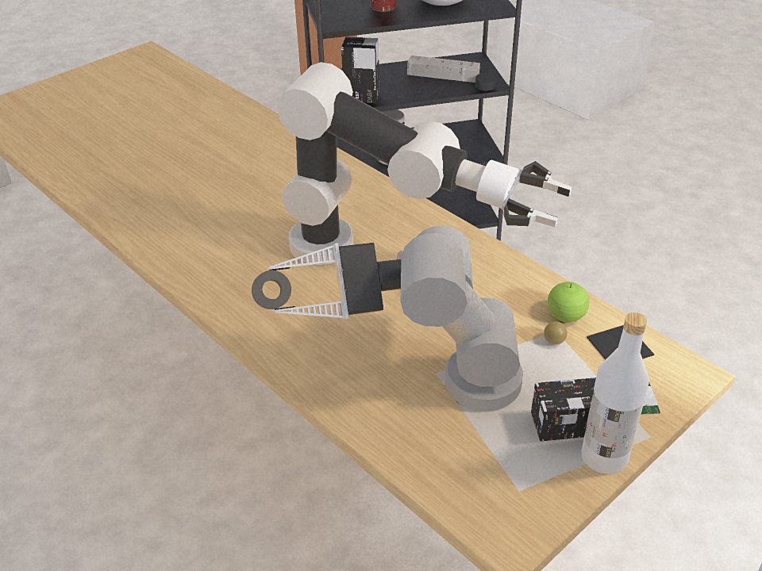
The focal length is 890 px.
Question: How far away does the box at (562, 408) sit from the point where this was shot?
Answer: 1.43m.

Question: Work out whether the bottle at (617, 402) or the ball at (555, 332) is the more distant one.
Answer: The ball.

Question: Tell me the distance from the camera to the point at (489, 346).
Answer: 1.44m.

Question: nearer the camera? the point at (559, 325) or the point at (32, 6)
Answer: The point at (559, 325).

Question: Does the gap between the lens and the point at (589, 388) exceed 3m?
Answer: No.

